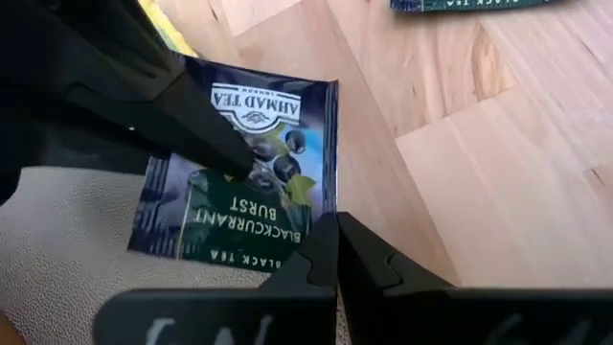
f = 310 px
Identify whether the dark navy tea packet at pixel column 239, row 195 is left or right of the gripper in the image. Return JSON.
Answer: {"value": "left"}
